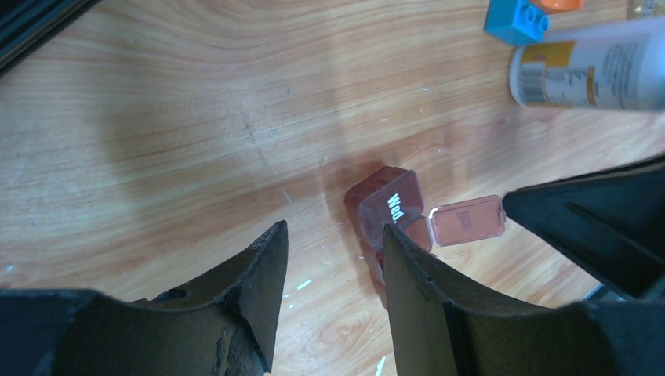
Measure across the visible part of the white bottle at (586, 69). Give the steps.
Real size ≈ 4.6 cm
Edges: (586, 27), (586, 107)
Apparent size = 107 − 27 = 80 px
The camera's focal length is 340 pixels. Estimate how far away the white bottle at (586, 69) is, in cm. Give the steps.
Distance = focal length × real size ÷ apparent size = 340 × 4.6 ÷ 80 = 19.5 cm
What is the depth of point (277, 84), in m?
0.148
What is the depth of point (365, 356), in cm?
22.5
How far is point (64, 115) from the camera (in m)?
0.113
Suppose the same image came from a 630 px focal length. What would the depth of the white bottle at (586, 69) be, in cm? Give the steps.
Distance = focal length × real size ÷ apparent size = 630 × 4.6 ÷ 80 = 36.2 cm
